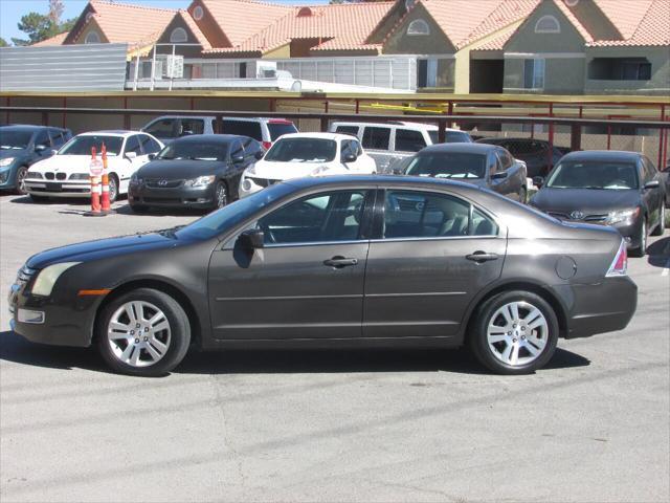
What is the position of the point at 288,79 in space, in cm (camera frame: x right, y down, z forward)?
(-171, -630, 3697)

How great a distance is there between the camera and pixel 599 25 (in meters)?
55.4

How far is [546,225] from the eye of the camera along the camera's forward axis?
7.93 meters

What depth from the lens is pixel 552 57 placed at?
55.5 metres

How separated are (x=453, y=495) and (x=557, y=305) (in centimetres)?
283

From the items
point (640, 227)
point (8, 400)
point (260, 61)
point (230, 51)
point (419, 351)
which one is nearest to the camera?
point (8, 400)

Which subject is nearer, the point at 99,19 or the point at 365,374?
the point at 365,374

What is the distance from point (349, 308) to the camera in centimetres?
759

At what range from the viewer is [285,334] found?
7582 mm

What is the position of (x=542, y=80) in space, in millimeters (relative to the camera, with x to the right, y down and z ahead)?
(11554, -9516, 56156)

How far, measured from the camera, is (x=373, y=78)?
48.0 metres

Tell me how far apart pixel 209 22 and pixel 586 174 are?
55882mm

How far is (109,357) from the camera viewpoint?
7.54 m

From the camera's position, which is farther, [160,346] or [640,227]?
[640,227]

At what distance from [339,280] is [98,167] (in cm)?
1267

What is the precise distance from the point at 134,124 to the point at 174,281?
98.6 ft

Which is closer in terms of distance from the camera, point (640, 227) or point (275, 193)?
point (275, 193)

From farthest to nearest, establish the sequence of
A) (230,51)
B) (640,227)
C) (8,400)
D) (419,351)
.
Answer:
1. (230,51)
2. (640,227)
3. (419,351)
4. (8,400)

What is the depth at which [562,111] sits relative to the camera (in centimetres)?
3866

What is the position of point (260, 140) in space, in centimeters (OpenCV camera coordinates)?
(-186, -274, 2508)

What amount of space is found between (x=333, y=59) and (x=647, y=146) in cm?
1827

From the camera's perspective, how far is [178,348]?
24.5 ft

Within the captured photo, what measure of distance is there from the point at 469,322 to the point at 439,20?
2129 inches
